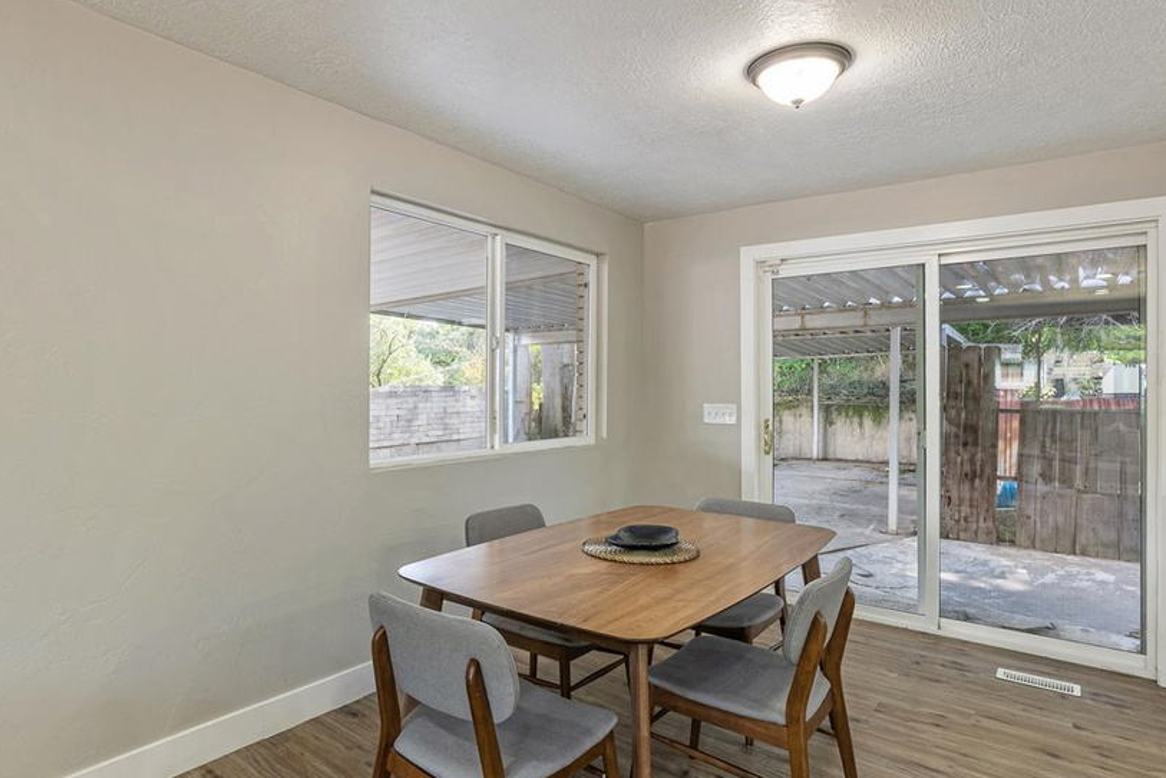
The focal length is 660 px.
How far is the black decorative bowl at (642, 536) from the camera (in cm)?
226.4
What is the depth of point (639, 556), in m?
2.15
